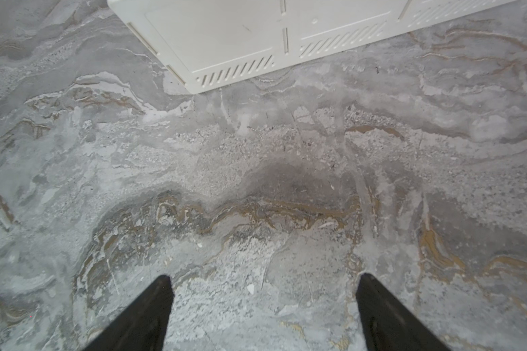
Alignment to the white file rack at [235, 28], two components please: lateral and vertical.
=> You'd go 2.0cm left and 9.2cm up.
The white file rack at [235, 28] — how far ahead of the fingertips along the approach axis?
=> Roughly 9.1cm ahead of the tips.
